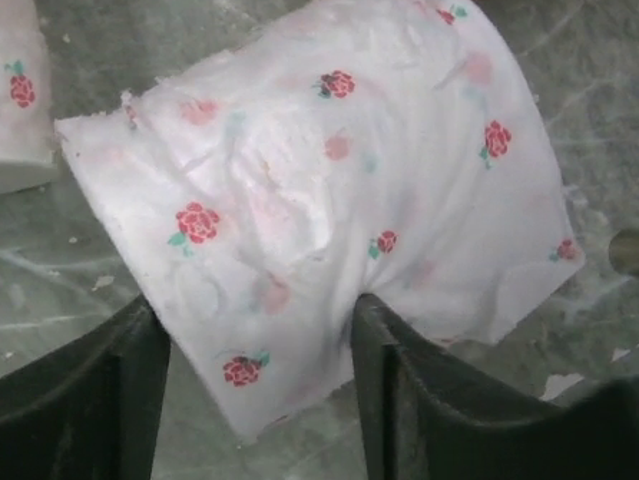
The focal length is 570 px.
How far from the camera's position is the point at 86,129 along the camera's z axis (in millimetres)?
125

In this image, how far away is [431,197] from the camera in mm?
145

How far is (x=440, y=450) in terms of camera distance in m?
0.070

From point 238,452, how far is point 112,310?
3.10 inches

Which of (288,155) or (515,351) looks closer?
(288,155)

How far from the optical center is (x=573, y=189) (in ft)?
0.908

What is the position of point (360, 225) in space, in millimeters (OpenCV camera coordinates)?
(10, -3, 136)

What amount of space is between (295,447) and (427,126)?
157 millimetres

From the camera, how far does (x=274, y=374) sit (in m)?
0.136

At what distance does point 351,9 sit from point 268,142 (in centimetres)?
4.7

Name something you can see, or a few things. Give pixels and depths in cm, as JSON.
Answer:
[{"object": "flowered white roll", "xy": [318, 178], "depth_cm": 13.2}]

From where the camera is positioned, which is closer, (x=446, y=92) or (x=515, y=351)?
(x=446, y=92)

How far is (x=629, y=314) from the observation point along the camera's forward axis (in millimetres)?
287

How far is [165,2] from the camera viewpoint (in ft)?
0.725

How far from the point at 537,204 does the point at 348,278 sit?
0.201ft

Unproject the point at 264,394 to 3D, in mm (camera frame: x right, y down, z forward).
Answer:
(-14, 38, 138)

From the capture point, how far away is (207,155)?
127mm

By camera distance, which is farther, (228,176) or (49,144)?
(49,144)
